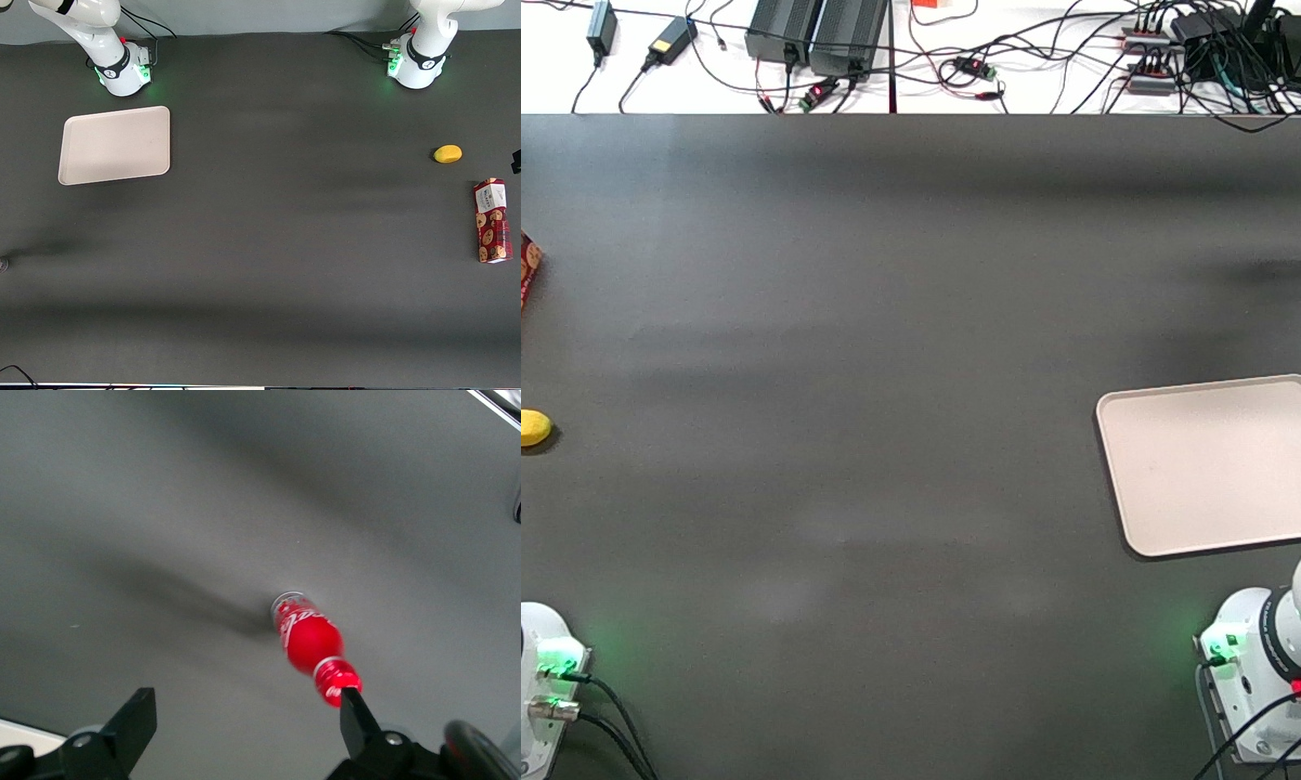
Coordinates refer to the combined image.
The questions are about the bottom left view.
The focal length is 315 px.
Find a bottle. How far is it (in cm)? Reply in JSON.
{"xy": [312, 646], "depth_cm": 23.1}
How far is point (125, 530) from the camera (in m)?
0.330
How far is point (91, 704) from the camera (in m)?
0.362
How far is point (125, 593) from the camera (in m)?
0.342
